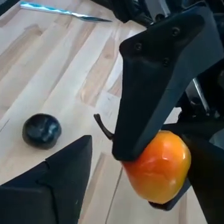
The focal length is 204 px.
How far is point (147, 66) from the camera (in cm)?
11.4
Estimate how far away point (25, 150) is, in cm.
32.4
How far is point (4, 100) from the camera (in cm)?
35.4
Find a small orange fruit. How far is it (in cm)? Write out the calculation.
Location: (160, 167)
Edges: (134, 190), (187, 148)
Size in the image = sqrt((187 - 134)^2 + (190 - 148)^2) = 68 px
Actual size ≈ 3.0 cm
Depth = focal length * actual size / size in the image = 204 * 3.0 / 68 = 9.0 cm
